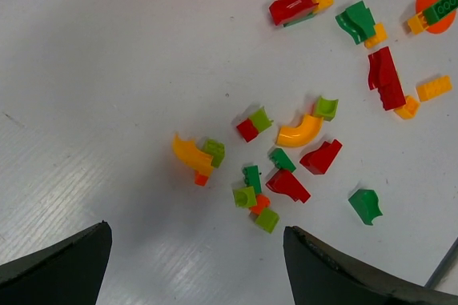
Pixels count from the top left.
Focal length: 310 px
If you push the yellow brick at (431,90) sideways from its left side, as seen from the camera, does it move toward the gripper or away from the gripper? away from the gripper
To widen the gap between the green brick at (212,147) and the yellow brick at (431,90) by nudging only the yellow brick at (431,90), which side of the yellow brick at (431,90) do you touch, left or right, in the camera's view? left
